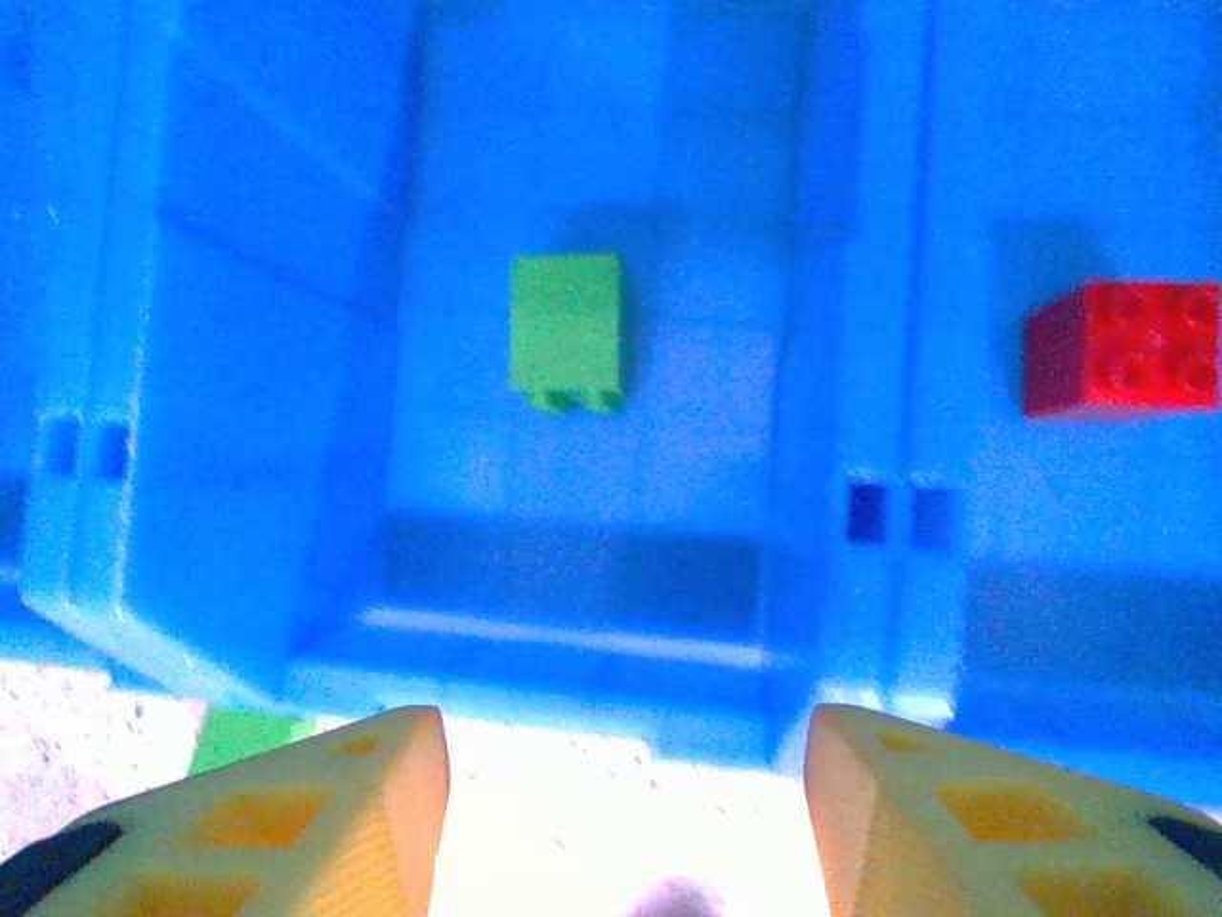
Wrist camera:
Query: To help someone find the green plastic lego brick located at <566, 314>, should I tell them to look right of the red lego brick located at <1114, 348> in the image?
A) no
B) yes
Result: A
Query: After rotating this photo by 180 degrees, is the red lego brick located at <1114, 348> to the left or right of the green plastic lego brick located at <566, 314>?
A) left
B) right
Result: A
